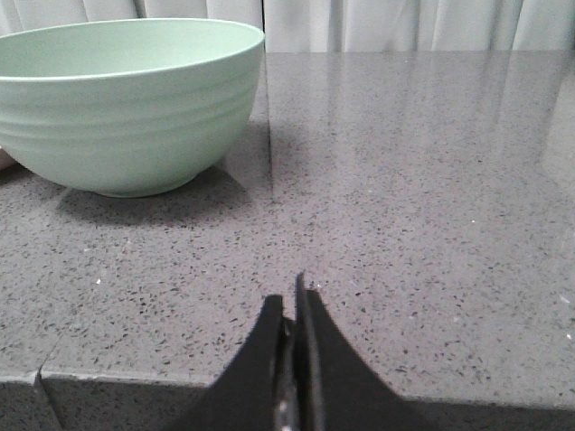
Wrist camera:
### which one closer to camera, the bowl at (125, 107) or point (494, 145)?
The bowl at (125, 107) sits closer.

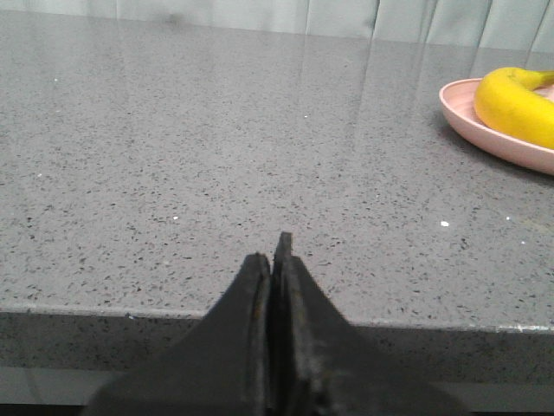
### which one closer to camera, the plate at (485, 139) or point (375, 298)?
Point (375, 298) sits closer.

